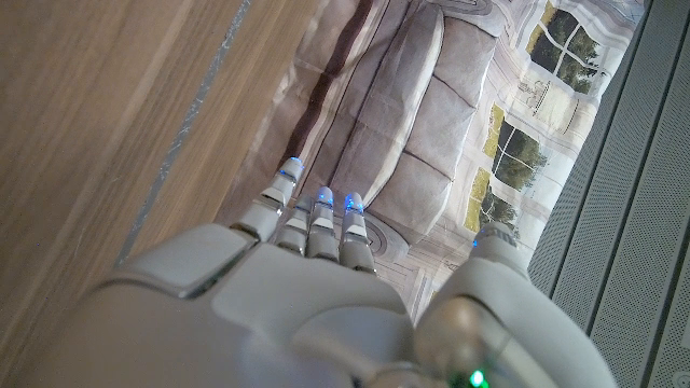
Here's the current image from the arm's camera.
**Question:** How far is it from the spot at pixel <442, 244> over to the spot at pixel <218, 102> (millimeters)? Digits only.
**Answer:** 540

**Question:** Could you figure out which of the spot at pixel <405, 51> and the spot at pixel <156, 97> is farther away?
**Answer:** spot at pixel <405, 51>

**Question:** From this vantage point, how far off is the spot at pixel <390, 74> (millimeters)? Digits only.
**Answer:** 553

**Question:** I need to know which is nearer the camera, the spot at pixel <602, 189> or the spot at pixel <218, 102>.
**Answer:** spot at pixel <218, 102>

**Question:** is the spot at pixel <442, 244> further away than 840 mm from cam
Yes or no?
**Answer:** No.

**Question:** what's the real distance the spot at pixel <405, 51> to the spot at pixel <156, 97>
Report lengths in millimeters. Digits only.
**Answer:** 524

